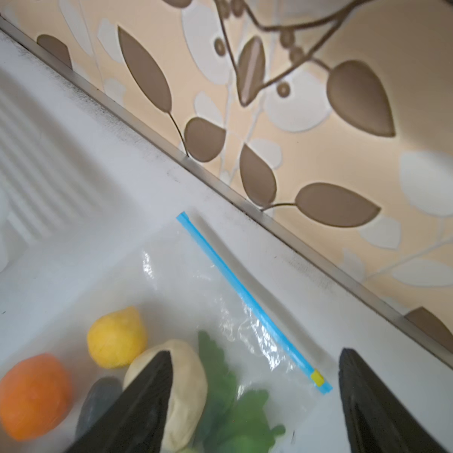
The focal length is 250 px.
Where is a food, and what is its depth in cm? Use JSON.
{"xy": [34, 387], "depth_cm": 20.7}
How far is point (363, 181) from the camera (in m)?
0.301
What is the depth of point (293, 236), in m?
0.424
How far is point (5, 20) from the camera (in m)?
0.489
